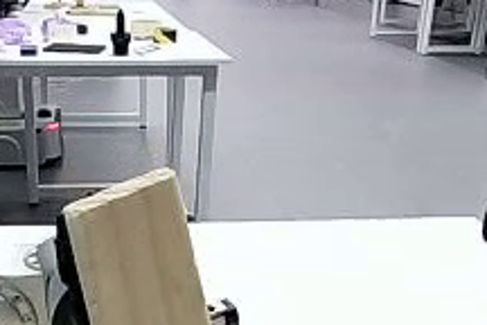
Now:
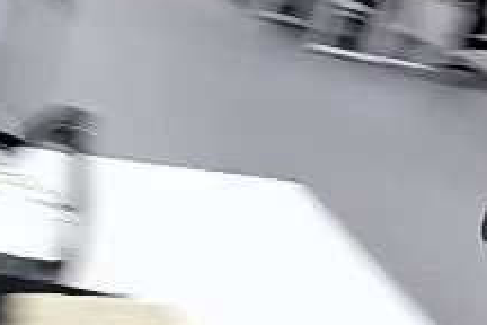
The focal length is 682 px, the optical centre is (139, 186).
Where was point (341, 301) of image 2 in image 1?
out of view
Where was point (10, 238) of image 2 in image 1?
hidden
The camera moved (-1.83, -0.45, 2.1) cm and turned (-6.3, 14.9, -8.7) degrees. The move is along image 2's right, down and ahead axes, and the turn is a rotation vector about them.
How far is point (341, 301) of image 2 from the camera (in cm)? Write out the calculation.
In image 1: out of view, so can't triangulate
Estimated depth: about 66.8 cm
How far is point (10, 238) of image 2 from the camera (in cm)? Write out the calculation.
In image 1: hidden, so can't triangulate
Estimated depth: about 24.9 cm
